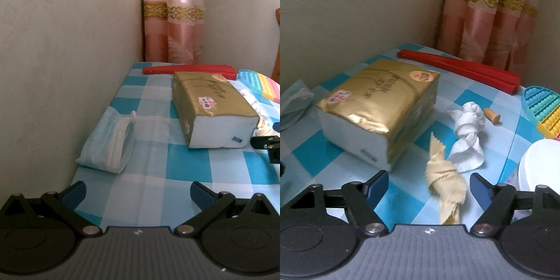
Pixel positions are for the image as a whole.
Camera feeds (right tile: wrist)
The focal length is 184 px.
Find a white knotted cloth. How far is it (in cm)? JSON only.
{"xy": [468, 135], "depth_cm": 20.7}
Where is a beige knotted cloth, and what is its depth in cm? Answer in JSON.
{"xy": [446, 180], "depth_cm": 16.4}
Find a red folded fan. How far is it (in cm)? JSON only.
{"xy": [460, 69], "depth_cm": 35.4}
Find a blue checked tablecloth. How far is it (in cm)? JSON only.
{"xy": [320, 157], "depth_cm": 18.3}
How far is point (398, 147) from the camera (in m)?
0.179
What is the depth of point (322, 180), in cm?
16.5
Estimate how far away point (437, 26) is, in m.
0.536
